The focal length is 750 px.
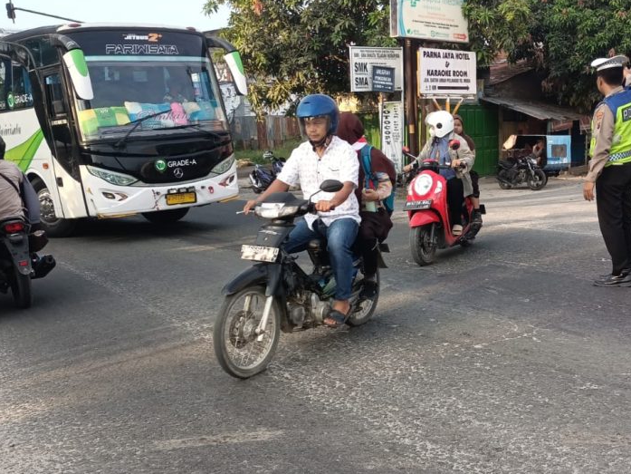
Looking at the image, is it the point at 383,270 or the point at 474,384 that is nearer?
the point at 474,384

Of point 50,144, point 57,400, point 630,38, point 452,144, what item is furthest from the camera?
point 630,38

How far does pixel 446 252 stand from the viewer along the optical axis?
28.7 feet

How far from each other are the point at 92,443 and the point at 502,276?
179 inches

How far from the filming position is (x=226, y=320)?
4416 mm

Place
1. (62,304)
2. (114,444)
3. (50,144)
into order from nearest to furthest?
(114,444)
(62,304)
(50,144)

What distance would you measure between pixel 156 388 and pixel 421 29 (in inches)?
613

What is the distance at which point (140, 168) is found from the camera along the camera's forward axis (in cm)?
1075

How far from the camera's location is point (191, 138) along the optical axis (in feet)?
36.7

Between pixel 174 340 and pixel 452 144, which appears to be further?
pixel 452 144

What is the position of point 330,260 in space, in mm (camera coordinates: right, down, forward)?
(109, 162, 5126)

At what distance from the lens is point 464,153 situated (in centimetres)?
858

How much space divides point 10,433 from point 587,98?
74.9 feet

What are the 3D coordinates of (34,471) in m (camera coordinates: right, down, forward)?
(-1.28, 1.08, 3.51)

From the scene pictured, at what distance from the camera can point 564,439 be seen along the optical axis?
11.0 ft

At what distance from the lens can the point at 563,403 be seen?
379 cm

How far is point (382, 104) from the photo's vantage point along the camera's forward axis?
1896 centimetres

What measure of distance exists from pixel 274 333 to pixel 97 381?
3.74 feet

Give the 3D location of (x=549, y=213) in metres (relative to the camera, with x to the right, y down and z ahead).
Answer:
(4.01, -0.41, 12.58)

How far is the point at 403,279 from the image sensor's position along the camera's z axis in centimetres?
733

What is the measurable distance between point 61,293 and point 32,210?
89cm

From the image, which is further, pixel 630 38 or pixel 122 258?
pixel 630 38

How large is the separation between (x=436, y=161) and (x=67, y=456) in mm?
5577
